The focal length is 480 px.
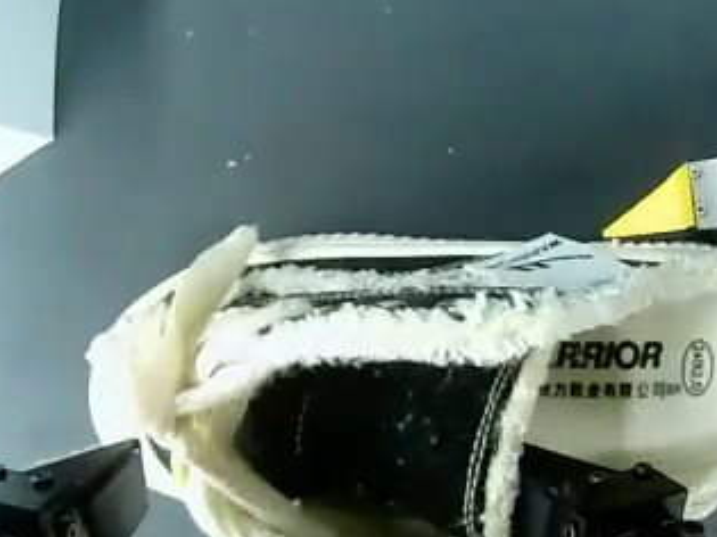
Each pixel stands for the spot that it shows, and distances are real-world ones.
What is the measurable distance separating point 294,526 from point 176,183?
0.161m

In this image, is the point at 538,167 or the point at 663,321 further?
the point at 538,167

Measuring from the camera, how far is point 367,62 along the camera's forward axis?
184 millimetres

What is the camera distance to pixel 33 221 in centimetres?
24.0

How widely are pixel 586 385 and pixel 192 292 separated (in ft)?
0.404

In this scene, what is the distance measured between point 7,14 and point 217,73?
0.488 feet

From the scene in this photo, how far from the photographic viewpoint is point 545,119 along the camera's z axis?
0.544 ft

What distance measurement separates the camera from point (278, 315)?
10.4 cm

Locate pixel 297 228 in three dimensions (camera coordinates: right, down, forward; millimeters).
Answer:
(-24, -16, 192)

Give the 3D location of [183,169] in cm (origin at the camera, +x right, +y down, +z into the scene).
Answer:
(-8.0, -4.6, 20.8)

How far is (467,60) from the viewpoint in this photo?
0.173m

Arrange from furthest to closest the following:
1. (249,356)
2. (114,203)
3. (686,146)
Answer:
(114,203) → (686,146) → (249,356)

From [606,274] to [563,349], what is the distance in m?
0.047

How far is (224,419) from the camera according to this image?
0.121m

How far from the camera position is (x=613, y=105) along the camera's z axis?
158mm

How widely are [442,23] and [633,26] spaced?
80 millimetres

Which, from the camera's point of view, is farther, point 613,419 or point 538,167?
point 538,167

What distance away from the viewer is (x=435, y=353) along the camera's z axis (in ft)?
0.250

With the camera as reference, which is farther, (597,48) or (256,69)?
(256,69)

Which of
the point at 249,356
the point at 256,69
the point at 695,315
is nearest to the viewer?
the point at 249,356

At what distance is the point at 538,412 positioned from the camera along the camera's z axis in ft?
0.471

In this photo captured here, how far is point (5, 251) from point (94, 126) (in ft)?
0.357

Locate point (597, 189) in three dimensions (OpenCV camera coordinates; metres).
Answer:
(0.088, -0.029, 0.160)
